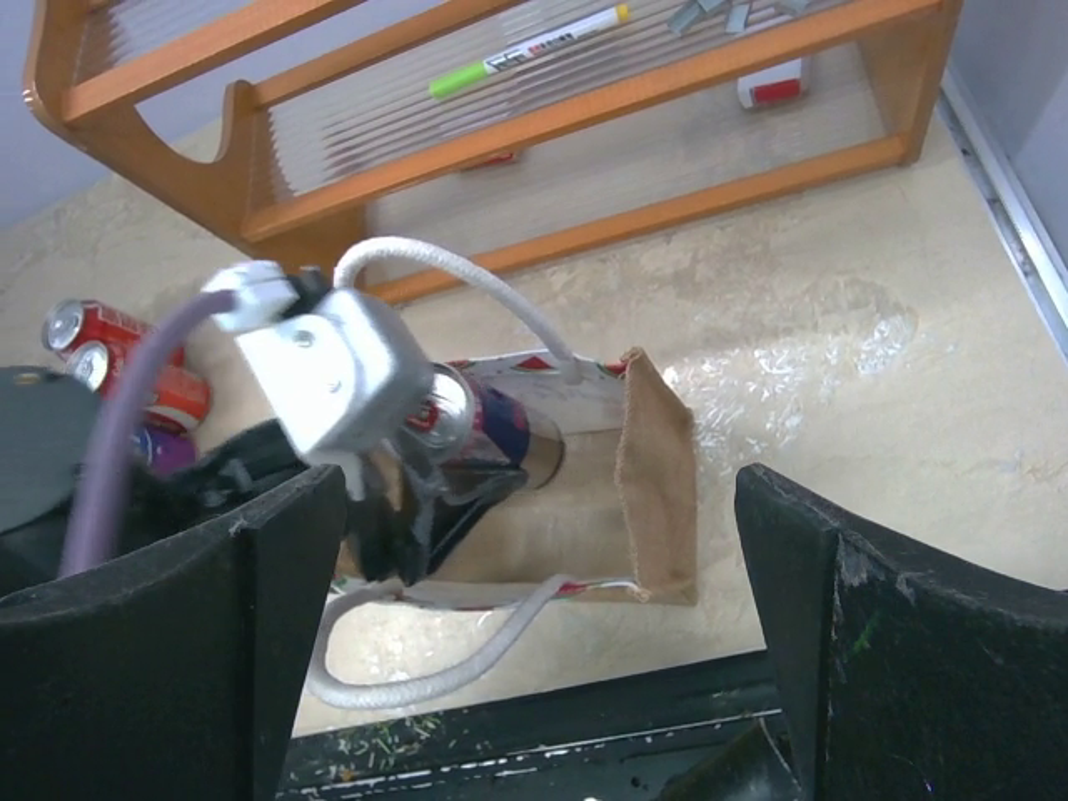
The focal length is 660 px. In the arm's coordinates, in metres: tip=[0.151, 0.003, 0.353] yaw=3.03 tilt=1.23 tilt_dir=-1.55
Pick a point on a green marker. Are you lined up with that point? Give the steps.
Green marker: pixel (513, 50)
Spot straight below the gripper: (718, 571)
Gap right in the image ~ -0.086 m
Gap up in the image ~ 0.327 m
Image right, in the arm's axes = (cos(yaw), sin(yaw)) = (cos(3.03), sin(3.03)) = (-0.994, 0.111)
Image up, in the arm's axes = (-sin(yaw), cos(yaw)) = (-0.111, -0.994)
Move = gap right * image right + gap up * image up = -0.086 * (-0.994, 0.111) + 0.327 * (-0.111, -0.994) = (0.049, -0.335) m
New position = tip + move = (0.151, 0.003) + (0.049, -0.335) = (0.200, -0.332) m
Length of the move = sqrt(0.049**2 + (-0.335)**2) = 0.339 m
Lined up (within 0.02 m)? 0.339 >= 0.02, so no
